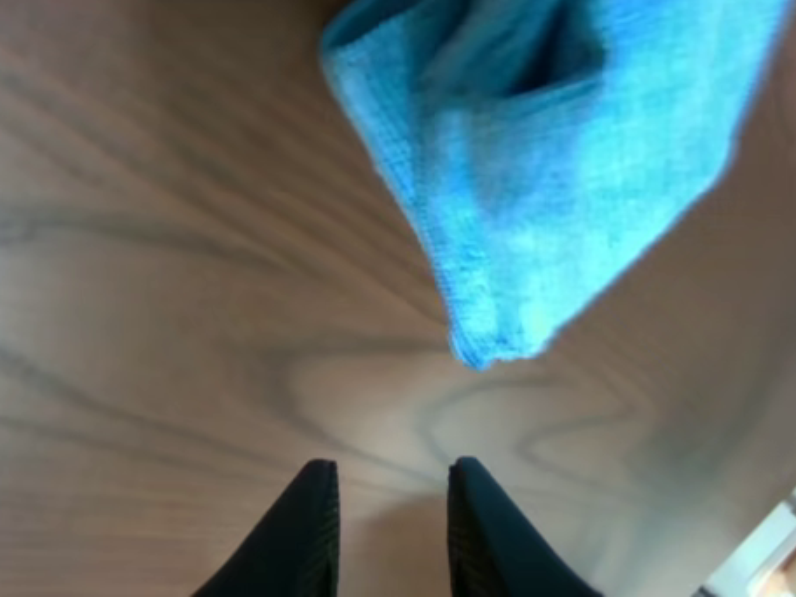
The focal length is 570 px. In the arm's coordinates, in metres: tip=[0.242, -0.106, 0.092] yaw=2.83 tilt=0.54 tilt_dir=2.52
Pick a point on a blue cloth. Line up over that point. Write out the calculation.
Blue cloth: at (543, 88)
Where the gripper would land: (212, 224)
Error right in the image ≈ 0.067 m
Error up in the image ≈ 0.045 m
Image right, in the arm's axes = (cos(yaw), sin(yaw)) = (cos(2.83), sin(2.83)) = (-0.952, 0.307)
Image up, in the arm's axes = (-sin(yaw), cos(yaw)) = (-0.307, -0.952)
Move = error right × image right + error up × image up = 0.067 × (-0.952, 0.307) + 0.045 × (-0.307, -0.952) = (-0.078, -0.022) m
Goal = tip + move = (0.242, -0.106) + (-0.078, -0.022) = (0.164, -0.128) m
Distance to move = √((-0.078)² + (-0.022)²) = 0.081 m
Lined up before the move (within 0.02 m)? 0.081 ≥ 0.02, so no
